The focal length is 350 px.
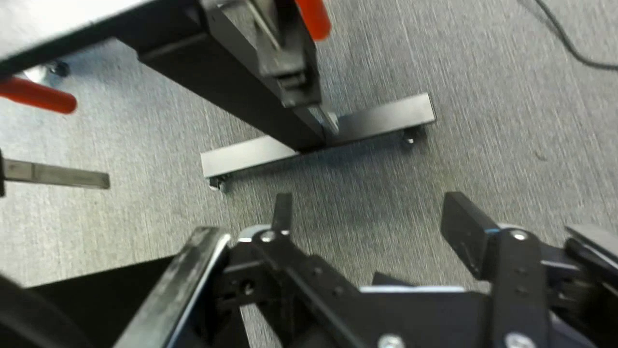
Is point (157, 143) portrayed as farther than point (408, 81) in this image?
Yes

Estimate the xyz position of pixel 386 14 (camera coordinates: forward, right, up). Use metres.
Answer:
(1.048, 0.230, 0.475)

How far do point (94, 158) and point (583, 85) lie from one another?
4.822 ft

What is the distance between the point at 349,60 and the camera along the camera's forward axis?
1058 millimetres

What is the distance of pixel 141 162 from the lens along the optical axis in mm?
1163

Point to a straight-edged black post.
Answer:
(231, 87)

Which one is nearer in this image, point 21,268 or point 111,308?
point 111,308

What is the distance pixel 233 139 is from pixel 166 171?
0.811 ft

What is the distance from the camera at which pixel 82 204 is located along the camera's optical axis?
1.175 metres

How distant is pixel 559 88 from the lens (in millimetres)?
916

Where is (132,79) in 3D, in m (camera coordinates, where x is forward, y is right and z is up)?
(1.222, -0.609, 0.330)

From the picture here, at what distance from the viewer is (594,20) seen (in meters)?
0.911

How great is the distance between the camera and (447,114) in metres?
0.977

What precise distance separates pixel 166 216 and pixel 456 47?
998 mm

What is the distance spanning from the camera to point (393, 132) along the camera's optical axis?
90.4 centimetres

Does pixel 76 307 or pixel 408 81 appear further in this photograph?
pixel 408 81

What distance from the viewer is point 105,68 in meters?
1.255

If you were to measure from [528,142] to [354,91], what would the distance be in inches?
18.94
